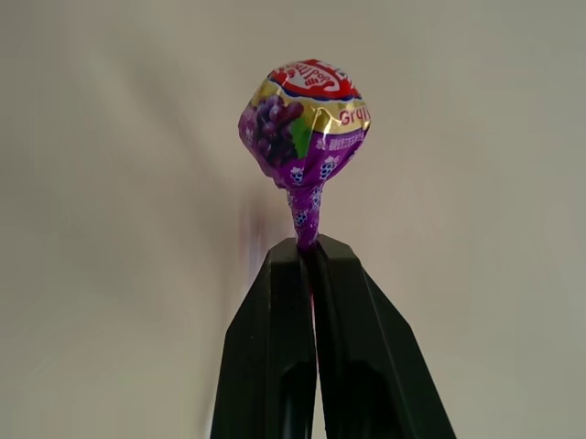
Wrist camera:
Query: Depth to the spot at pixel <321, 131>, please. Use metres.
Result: 0.071 metres
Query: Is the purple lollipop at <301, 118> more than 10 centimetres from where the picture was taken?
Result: No
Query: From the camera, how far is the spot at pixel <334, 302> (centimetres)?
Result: 6.8 centimetres
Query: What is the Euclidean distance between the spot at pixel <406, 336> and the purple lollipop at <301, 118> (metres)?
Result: 0.046 metres
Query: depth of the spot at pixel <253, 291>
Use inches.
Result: 2.9 inches
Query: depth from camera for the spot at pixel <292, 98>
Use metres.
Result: 0.072 metres
